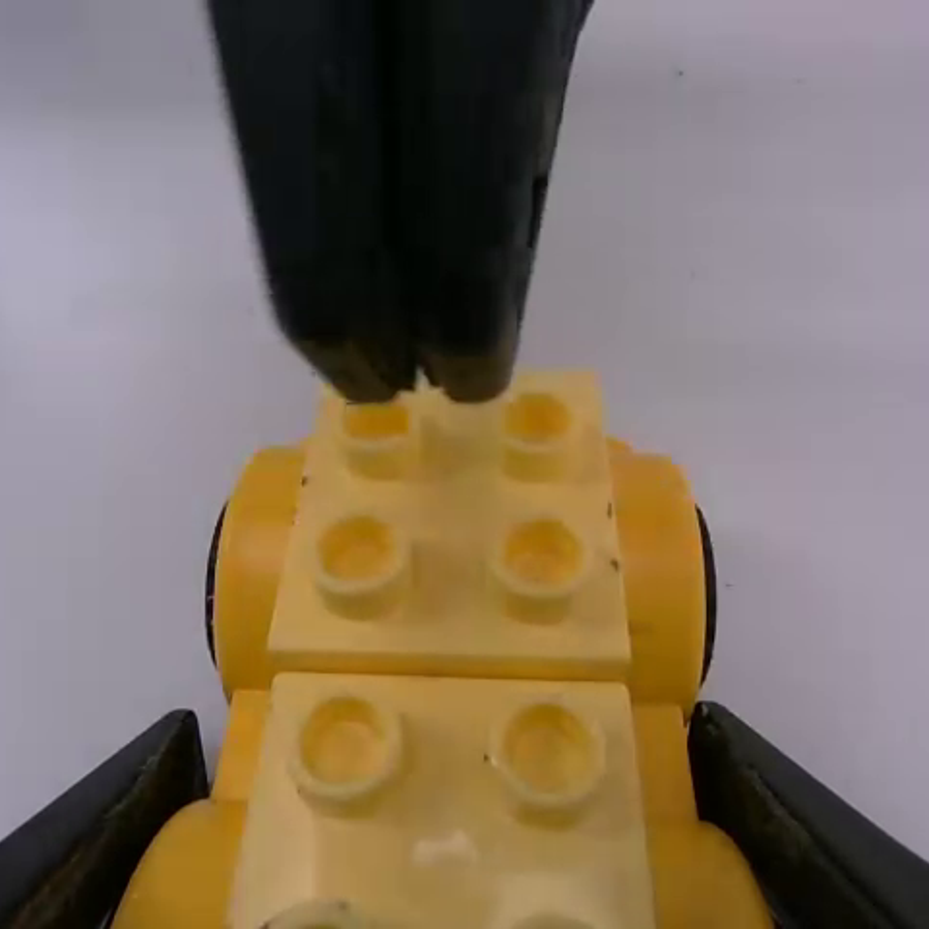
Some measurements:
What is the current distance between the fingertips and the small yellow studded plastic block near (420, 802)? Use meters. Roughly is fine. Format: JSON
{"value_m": 0.04}
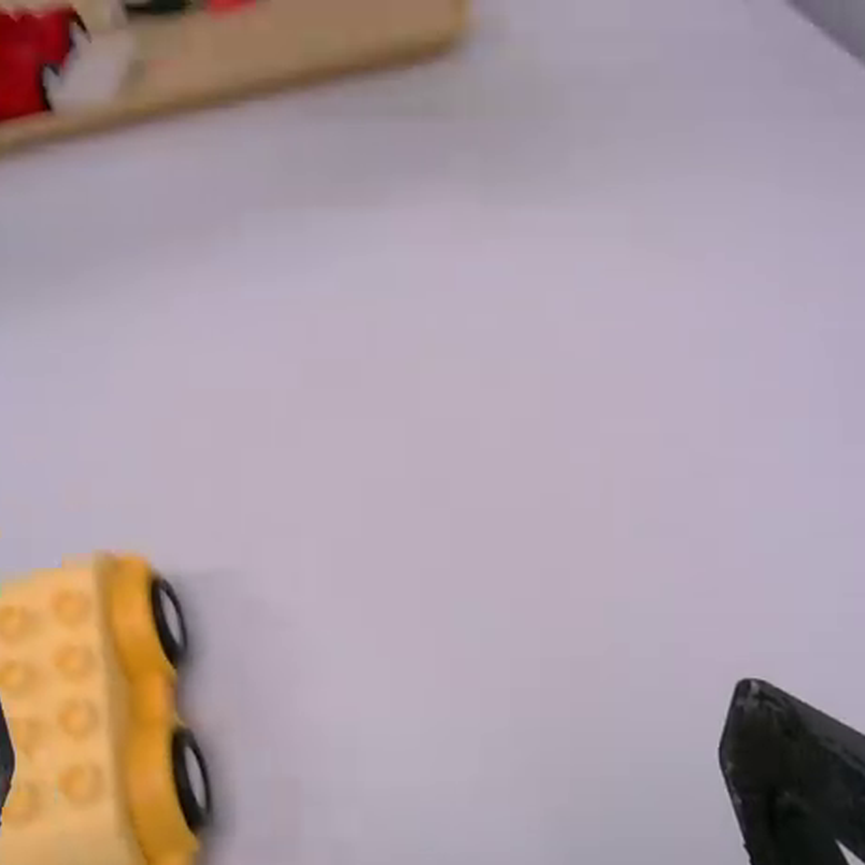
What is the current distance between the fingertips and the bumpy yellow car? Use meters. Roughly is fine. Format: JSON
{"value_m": 0.13}
